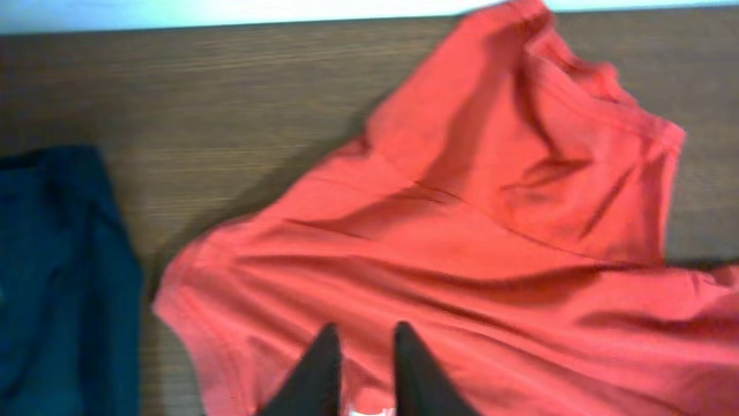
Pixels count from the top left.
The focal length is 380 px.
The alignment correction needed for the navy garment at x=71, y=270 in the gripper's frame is 17 cm left and 5 cm down.
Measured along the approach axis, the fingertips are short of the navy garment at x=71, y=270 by 10 cm.
